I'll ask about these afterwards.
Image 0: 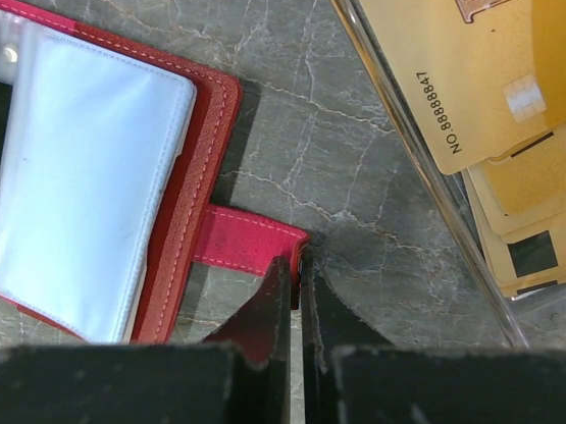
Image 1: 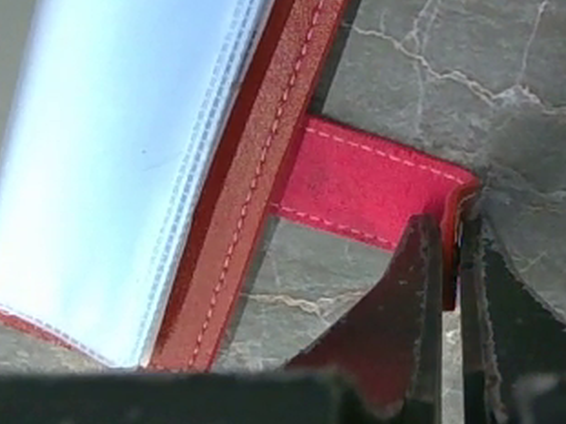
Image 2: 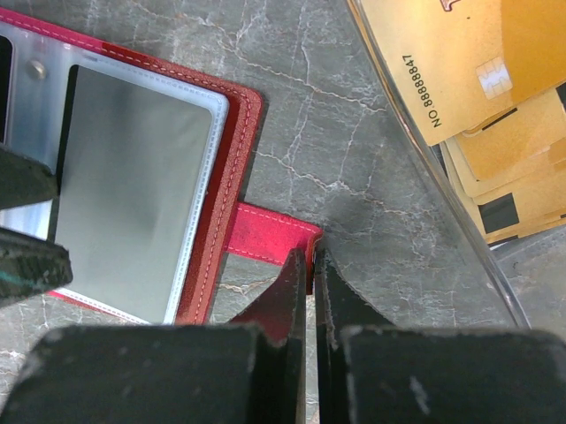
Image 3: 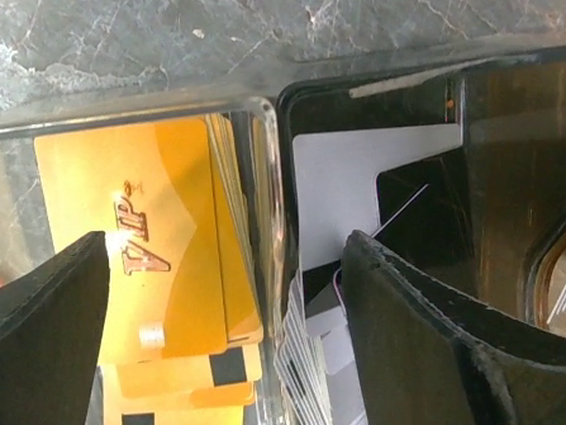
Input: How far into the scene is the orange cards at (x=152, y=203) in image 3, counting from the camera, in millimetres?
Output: The image puts the orange cards at (x=152, y=203) in image 3 at a depth of 175 mm.
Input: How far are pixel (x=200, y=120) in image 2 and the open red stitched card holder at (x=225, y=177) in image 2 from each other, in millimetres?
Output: distance from pixel (x=200, y=120) in image 2 to the open red stitched card holder at (x=225, y=177) in image 2 is roughly 22 mm
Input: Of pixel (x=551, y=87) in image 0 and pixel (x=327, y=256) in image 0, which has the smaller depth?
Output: The nearer to the camera, of pixel (x=551, y=87) in image 0 and pixel (x=327, y=256) in image 0, is pixel (x=551, y=87) in image 0.
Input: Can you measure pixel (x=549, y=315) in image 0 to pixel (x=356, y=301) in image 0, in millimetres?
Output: In the real scene, pixel (x=549, y=315) in image 0 and pixel (x=356, y=301) in image 0 are separated by 65 mm, point to point.
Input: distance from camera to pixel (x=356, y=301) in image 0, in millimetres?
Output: The camera is separated from pixel (x=356, y=301) in image 0 by 153 mm.
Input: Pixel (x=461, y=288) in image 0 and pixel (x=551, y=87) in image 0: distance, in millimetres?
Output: From pixel (x=461, y=288) in image 0 to pixel (x=551, y=87) in image 0 it is 69 mm.
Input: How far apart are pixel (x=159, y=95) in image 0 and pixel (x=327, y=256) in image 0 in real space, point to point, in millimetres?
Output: The vector from pixel (x=159, y=95) in image 0 to pixel (x=327, y=256) in image 0 has a length of 74 mm.
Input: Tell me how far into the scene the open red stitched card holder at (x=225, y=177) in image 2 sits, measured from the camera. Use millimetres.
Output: The distance from the camera to the open red stitched card holder at (x=225, y=177) in image 2 is 144 mm.
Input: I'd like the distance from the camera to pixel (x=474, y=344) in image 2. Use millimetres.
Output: The camera sees pixel (x=474, y=344) in image 2 at a depth of 32 mm.
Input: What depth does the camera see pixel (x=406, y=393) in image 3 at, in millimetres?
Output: The z-distance from the camera to pixel (x=406, y=393) in image 3 is 99 mm.
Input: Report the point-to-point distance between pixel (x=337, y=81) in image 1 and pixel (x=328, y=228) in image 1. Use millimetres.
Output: The Euclidean distance from pixel (x=337, y=81) in image 1 to pixel (x=328, y=228) in image 1 measures 29 mm.
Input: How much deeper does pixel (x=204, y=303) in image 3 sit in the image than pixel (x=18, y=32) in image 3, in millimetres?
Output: The front-to-back separation from pixel (x=18, y=32) in image 3 back to pixel (x=204, y=303) in image 3 is 27 mm.
